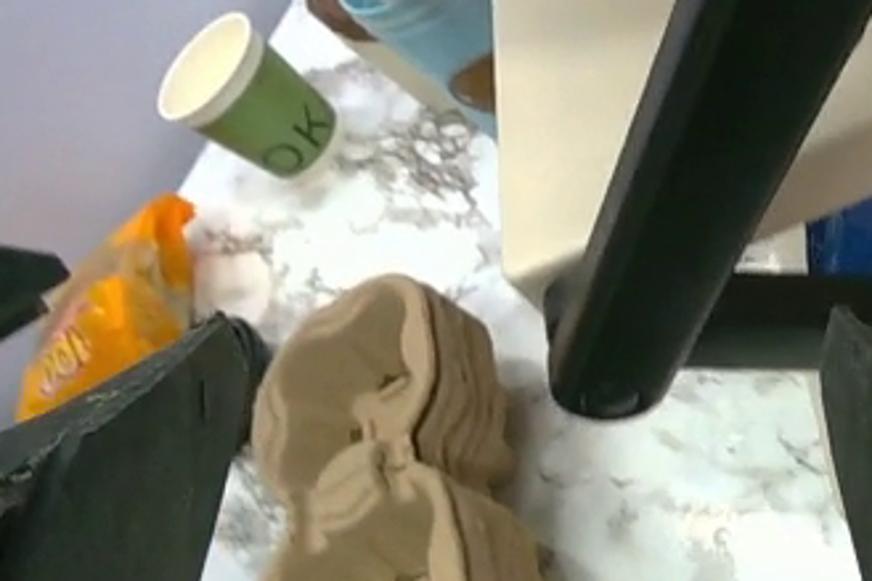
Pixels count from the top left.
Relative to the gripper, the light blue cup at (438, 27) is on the left.
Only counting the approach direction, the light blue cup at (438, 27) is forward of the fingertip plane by 0.315 metres.
